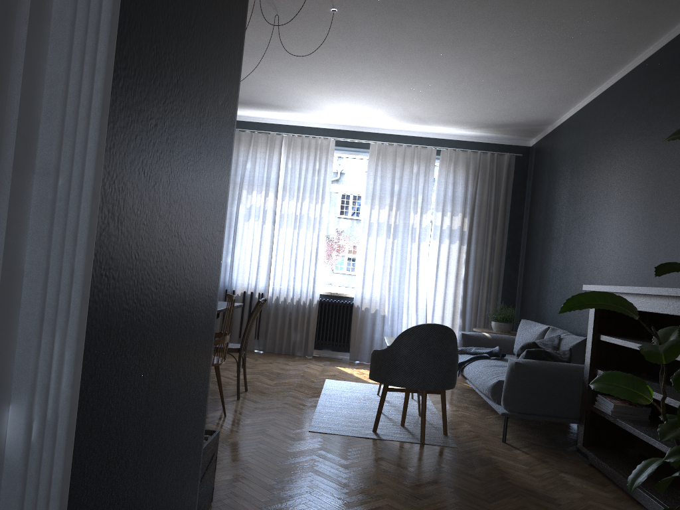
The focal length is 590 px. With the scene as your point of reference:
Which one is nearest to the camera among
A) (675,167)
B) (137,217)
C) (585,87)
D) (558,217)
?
(137,217)

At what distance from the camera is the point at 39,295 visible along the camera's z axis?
86 cm

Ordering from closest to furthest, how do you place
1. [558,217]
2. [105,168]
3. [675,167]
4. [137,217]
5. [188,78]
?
1. [105,168]
2. [137,217]
3. [188,78]
4. [675,167]
5. [558,217]

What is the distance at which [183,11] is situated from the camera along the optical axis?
1414 millimetres

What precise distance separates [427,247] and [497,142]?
1636 mm

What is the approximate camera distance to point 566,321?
5660 mm

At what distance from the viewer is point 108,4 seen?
0.90m

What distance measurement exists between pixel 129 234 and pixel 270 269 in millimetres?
6224

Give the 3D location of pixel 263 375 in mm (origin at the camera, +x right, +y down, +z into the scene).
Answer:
(-756, 1105, 5853)

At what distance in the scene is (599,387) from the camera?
2056 millimetres

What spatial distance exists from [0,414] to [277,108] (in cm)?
664

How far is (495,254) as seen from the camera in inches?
289

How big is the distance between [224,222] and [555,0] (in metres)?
3.02

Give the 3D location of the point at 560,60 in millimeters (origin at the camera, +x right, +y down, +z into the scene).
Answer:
(1814, -1673, 4837)

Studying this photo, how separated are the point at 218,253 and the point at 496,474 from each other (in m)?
2.34

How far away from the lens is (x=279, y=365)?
258 inches

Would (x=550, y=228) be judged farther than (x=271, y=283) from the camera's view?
No

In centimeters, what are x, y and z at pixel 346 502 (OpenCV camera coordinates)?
(3, 113, 280)

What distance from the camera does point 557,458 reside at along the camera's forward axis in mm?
3906

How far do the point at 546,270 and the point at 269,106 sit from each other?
12.2ft

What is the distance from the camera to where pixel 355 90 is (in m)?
6.15

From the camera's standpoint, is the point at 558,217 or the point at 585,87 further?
the point at 558,217

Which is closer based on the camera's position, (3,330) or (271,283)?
(3,330)
